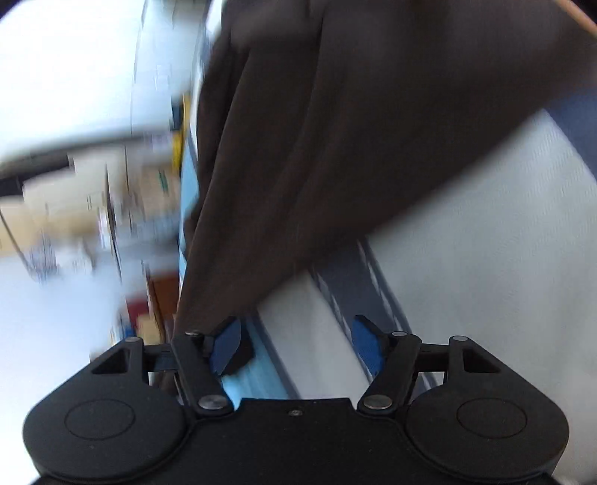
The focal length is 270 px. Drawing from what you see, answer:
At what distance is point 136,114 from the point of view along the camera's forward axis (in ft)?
4.24

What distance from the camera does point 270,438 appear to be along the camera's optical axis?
0.04 meters

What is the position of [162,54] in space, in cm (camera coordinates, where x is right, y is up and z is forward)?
(-74.8, 115.7, 111.9)

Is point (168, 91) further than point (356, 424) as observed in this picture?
Yes

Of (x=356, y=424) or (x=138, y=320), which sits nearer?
(x=356, y=424)

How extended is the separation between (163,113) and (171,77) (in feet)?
0.78

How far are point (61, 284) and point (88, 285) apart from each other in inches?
9.81

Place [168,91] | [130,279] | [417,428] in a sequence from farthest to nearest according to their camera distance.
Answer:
1. [130,279]
2. [168,91]
3. [417,428]

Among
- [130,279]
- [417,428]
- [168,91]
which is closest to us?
[417,428]

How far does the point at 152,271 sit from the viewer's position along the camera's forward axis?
1.49 metres

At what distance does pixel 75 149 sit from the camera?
3.832 feet

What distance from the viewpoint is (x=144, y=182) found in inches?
58.22

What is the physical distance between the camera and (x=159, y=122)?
142.6cm

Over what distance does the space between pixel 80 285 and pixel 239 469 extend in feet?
7.20

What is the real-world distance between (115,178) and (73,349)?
3.884ft

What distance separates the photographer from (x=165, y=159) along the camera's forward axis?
5.480ft

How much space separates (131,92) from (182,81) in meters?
0.32

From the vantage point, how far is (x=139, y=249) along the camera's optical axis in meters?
1.93

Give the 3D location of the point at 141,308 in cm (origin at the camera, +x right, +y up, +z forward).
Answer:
(-95.1, -31.0, 152.2)

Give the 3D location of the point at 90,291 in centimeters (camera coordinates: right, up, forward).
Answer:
(-146.8, -23.2, 159.0)

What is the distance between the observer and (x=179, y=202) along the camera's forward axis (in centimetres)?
152.2

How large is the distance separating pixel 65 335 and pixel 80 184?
3.359 feet

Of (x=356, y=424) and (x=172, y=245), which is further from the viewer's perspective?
(x=172, y=245)
